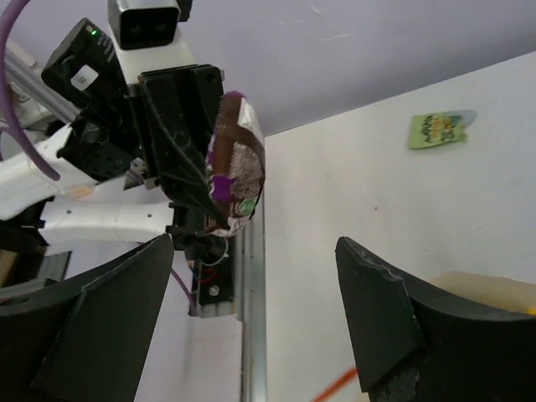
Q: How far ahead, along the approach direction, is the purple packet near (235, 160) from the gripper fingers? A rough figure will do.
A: 6 cm from the fingertips.
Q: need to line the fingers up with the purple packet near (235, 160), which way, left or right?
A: The purple packet near (235, 160)? left.
